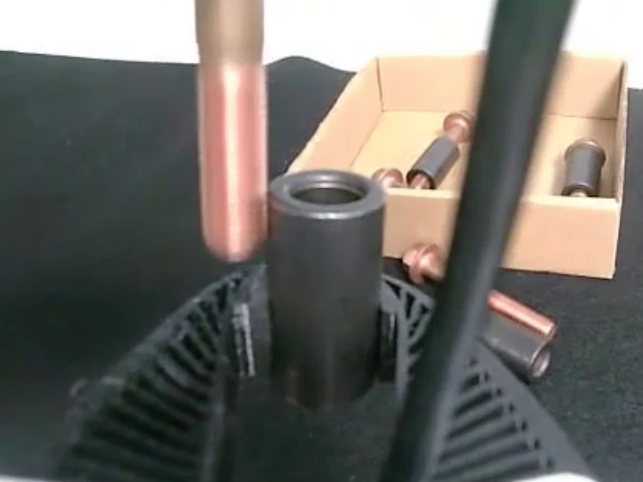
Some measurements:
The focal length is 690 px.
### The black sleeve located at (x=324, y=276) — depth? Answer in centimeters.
About 10.8 centimeters.

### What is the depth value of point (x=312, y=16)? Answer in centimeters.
About 48.1 centimeters.

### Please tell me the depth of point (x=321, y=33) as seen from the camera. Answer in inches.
About 19.1 inches.

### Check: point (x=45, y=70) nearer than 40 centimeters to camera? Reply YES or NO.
NO.

